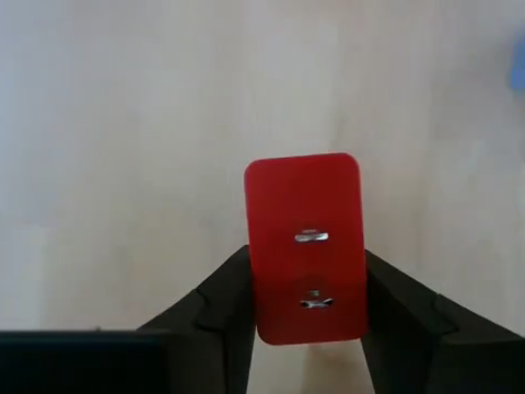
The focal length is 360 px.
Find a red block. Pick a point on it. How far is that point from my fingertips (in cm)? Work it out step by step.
Where the fingertips would meet: at (303, 262), depth ≈ 11.0 cm
Red block: at (305, 246), depth ≈ 8.2 cm
Forward = object depth − fingertip depth = 8.2 − 11.0 = -2.8 cm
Right of the fingertips ≈ -0.2 cm
Down from the fingertips ≈ -0.8 cm
Distance = √(forward² + right² + down²) = √((-2.8)² + (-0.2)² + (-0.8)²) = 2.9 cm
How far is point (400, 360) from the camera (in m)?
0.071
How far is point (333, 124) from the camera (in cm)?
16.8
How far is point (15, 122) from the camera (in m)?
0.187
